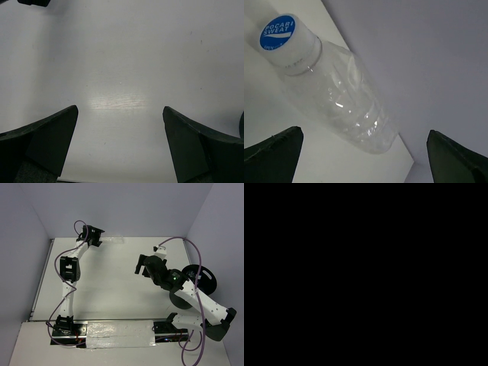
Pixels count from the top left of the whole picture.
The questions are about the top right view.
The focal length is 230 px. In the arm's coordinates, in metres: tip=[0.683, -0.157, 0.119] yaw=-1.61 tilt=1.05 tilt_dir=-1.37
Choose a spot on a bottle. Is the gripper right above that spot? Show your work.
Bottle: pixel (338, 99)
Going straight down, the gripper lands at: (279, 95)
Gap right in the image ~ 0.052 m
Gap up in the image ~ -0.032 m
Image right, in the arm's axes = (cos(yaw), sin(yaw)) = (cos(-1.61), sin(-1.61)) = (-0.039, -0.999)
Image up, in the arm's axes = (-sin(yaw), cos(yaw)) = (0.999, -0.039)
Move = gap right * image right + gap up * image up = 0.052 * (-0.039, -0.999) + (-0.032) * (0.999, -0.039) = (-0.034, -0.051) m
New position = tip + move = (0.683, -0.157) + (-0.034, -0.051) = (0.649, -0.208) m
Distance to move = sqrt((-0.034)**2 + (-0.051)**2) = 0.061 m
Lined up (within 0.02 m)? 0.061 >= 0.02, so no
